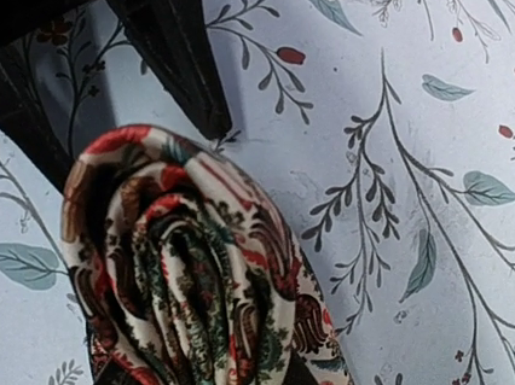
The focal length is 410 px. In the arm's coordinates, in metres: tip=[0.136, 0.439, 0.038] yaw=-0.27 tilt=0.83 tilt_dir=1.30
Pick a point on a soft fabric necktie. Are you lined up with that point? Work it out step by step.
Soft fabric necktie: pixel (198, 292)
Where the gripper would land if lowered vertically: (204, 346)
Offset right in the image ~ -0.001 m
Offset up in the image ~ 0.013 m
Image right, in the arm's axes = (cos(yaw), sin(yaw)) = (cos(-0.27), sin(-0.27)) = (0.964, -0.267)
Image up, in the arm's axes = (-sin(yaw), cos(yaw)) = (0.267, 0.964)
Move = offset right * image right + offset up * image up = -0.001 * (0.964, -0.267) + 0.013 * (0.267, 0.964) = (0.003, 0.013) m
Target = tip + move = (0.136, 0.439) + (0.003, 0.013) = (0.139, 0.452) m
Distance to move = sqrt(0.003**2 + 0.013**2) = 0.013 m
Lined up (within 0.02 m)? 0.013 < 0.02, so yes
